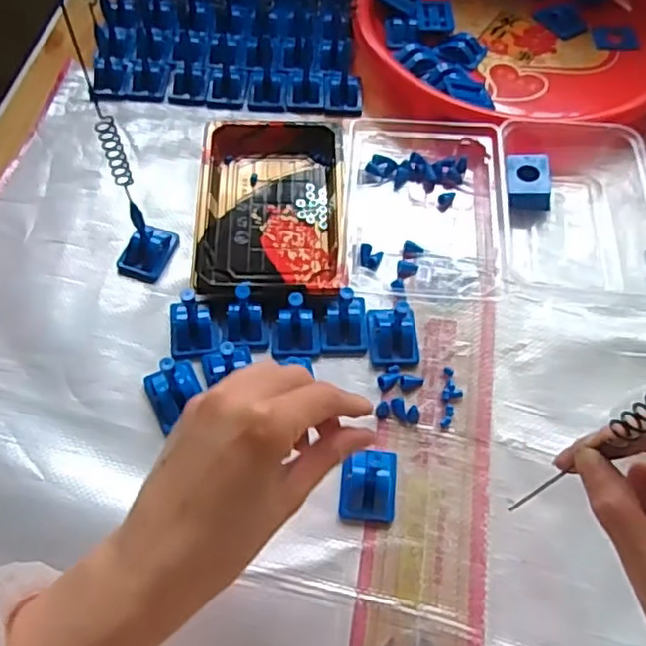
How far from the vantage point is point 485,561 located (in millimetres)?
396

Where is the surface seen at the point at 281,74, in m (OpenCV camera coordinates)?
(-0.039, -0.228, 0.593)

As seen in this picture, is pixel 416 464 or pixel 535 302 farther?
pixel 535 302

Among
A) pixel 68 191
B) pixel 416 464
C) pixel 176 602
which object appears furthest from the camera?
pixel 68 191

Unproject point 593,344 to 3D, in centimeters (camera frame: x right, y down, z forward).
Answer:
(19.0, 1.5, 47.0)

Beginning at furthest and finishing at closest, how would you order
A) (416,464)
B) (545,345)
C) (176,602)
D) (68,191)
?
(68,191) > (545,345) > (416,464) > (176,602)

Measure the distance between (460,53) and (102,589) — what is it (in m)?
0.551

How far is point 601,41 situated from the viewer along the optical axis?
65.3 cm

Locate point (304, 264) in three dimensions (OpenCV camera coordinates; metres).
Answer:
(-0.015, -0.045, 0.495)

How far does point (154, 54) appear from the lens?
60.1 cm

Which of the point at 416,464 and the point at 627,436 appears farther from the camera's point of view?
the point at 416,464

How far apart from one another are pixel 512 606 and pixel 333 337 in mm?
201

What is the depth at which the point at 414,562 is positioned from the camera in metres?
0.393

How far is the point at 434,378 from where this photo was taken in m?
0.456

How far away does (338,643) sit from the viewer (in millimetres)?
370

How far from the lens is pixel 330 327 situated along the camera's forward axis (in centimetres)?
46.1

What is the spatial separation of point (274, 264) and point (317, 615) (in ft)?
0.804

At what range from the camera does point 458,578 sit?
391 mm

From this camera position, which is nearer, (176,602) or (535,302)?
(176,602)

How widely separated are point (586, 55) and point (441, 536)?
490 mm

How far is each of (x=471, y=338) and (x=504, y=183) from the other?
0.443ft

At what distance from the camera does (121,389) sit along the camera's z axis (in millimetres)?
444

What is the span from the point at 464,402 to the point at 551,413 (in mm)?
58
